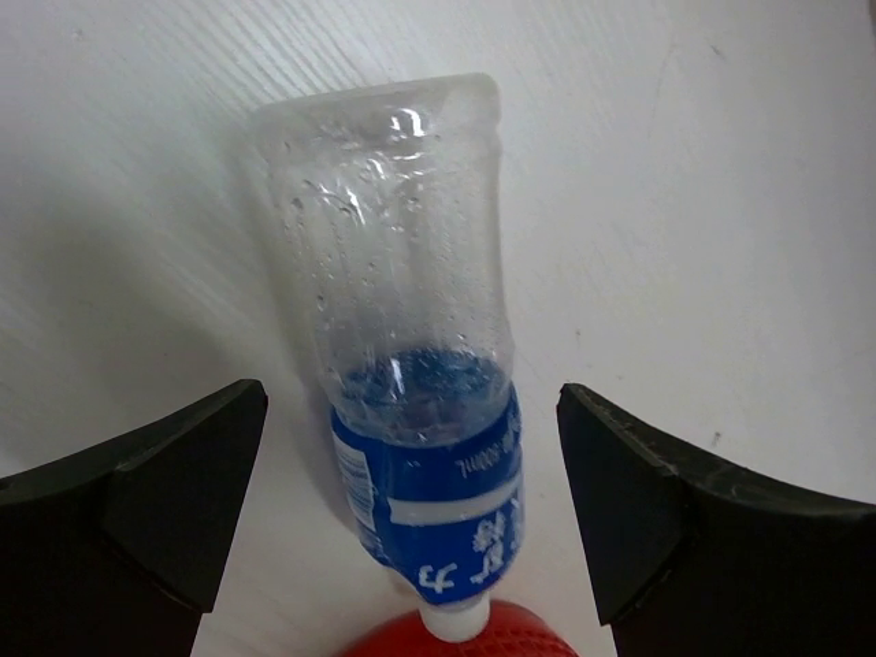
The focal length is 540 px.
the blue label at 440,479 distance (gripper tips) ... 2.9 cm
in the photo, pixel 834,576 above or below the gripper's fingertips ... below
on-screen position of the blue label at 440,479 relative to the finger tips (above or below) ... below
